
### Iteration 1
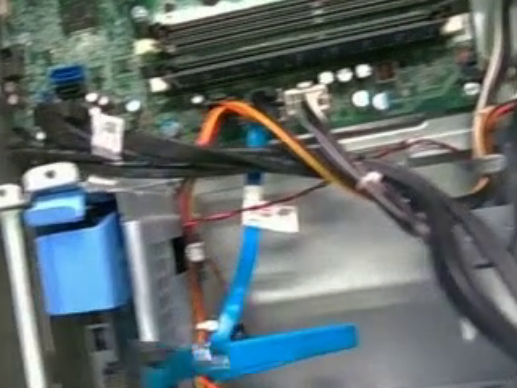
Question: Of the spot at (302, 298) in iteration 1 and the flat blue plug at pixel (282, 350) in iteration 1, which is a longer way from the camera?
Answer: the spot at (302, 298) in iteration 1


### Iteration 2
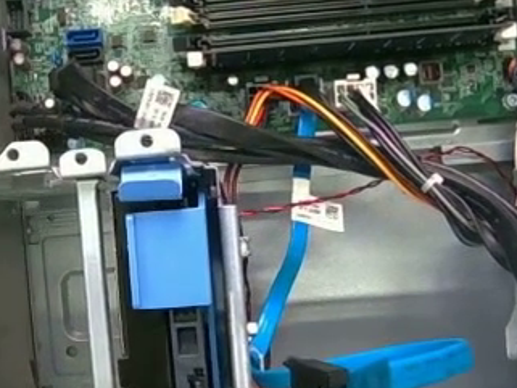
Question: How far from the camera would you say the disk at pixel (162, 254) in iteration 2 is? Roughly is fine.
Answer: about 7 in

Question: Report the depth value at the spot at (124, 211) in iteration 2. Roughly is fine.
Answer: about 7 in

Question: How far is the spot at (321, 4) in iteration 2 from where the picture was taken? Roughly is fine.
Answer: about 12 in

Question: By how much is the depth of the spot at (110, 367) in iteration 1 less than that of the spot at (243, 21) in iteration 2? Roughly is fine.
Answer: 4 in

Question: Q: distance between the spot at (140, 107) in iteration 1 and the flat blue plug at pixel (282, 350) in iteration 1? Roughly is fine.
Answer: about 7 in

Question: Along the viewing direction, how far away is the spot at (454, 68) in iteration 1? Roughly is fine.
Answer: about 13 in

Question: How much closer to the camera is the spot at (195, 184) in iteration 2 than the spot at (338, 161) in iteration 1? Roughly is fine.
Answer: 4 in

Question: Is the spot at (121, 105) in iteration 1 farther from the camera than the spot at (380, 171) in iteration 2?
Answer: yep

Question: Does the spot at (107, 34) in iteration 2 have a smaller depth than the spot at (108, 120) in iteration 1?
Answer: nope

